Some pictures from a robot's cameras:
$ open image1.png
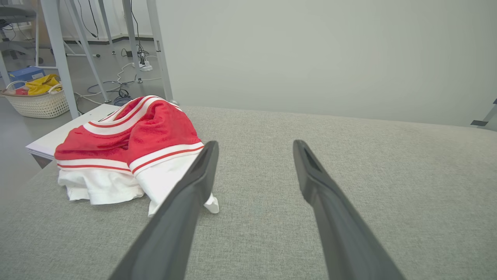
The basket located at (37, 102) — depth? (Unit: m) 0.956 metres
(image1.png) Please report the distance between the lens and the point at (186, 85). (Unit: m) 0.693 metres
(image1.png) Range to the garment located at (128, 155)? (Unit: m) 0.232 metres
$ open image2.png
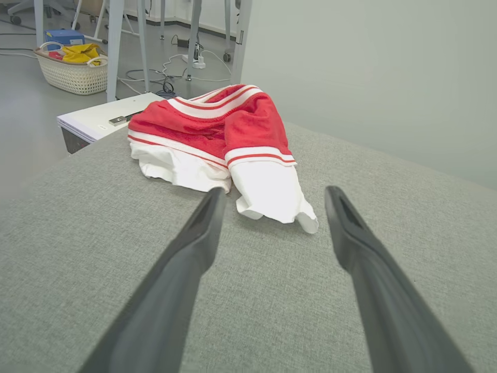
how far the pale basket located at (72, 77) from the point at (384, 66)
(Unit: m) 1.264 metres
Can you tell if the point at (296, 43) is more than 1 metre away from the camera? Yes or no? no
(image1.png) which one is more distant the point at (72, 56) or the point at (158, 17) the point at (72, 56)
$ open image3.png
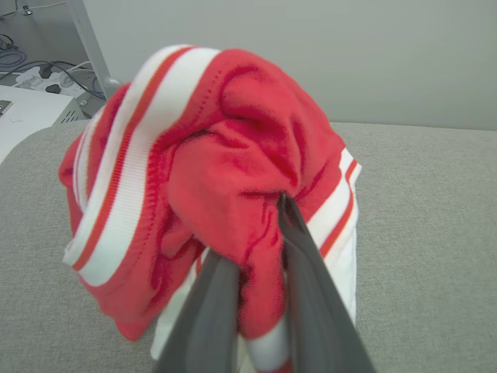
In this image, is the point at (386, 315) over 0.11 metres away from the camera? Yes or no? yes
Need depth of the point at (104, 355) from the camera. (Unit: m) 0.192 metres
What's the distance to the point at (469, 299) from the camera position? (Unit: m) 0.239 metres
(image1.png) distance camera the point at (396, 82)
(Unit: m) 0.607 metres
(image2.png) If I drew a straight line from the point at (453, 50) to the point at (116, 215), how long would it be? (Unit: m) 0.694 metres
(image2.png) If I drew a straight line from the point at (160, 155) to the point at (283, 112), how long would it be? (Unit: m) 0.518 metres
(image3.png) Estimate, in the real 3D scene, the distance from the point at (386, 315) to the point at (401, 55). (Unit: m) 0.488 metres
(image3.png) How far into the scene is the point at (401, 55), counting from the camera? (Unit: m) 0.478 metres
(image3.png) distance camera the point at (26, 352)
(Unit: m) 0.189 metres
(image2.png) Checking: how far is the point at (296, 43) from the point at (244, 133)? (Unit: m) 0.468 metres
